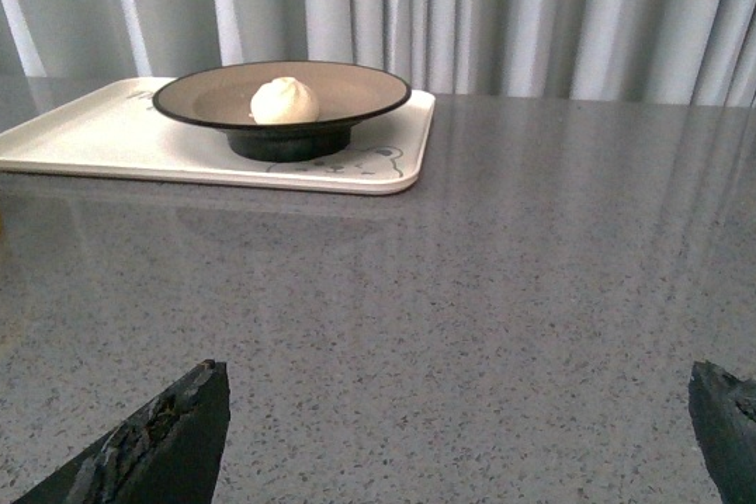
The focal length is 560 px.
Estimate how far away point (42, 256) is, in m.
0.35
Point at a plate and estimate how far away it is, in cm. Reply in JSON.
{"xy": [360, 91], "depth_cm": 55.7}
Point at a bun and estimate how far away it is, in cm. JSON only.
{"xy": [284, 100], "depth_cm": 46.6}
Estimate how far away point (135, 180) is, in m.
0.45
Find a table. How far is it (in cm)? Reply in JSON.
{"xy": [541, 288], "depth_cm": 32.7}
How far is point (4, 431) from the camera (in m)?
0.23
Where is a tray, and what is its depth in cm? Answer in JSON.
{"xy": [106, 132], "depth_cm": 55.1}
